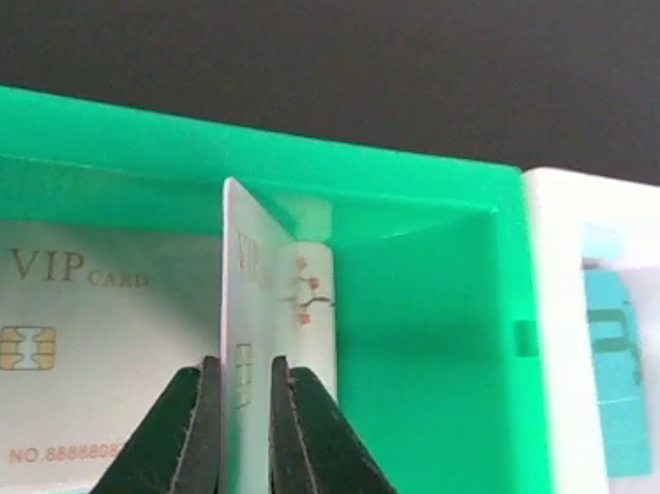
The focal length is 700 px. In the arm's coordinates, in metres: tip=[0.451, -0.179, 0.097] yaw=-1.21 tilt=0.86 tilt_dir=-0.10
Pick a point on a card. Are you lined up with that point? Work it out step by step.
Card: pixel (89, 318)
Spot straight below the gripper: (245, 403)
Offset right in the picture ≈ -0.007 m
Offset up in the picture ≈ 0.015 m
Picture right, in the arm's axes = (cos(yaw), sin(yaw)) = (cos(-1.21), sin(-1.21)) = (0.353, -0.936)
Picture up, in the arm's axes = (-sin(yaw), cos(yaw)) = (0.936, 0.353)
Move = offset right · picture right + offset up · picture up = -0.007 · (0.353, -0.936) + 0.015 · (0.936, 0.353) = (0.012, 0.012) m
Goal = tip + move = (0.451, -0.179) + (0.012, 0.012) = (0.463, -0.167) m
Distance to move = √(0.012² + 0.012²) = 0.017 m
Lined up (within 0.02 m)? 0.017 < 0.02, so yes
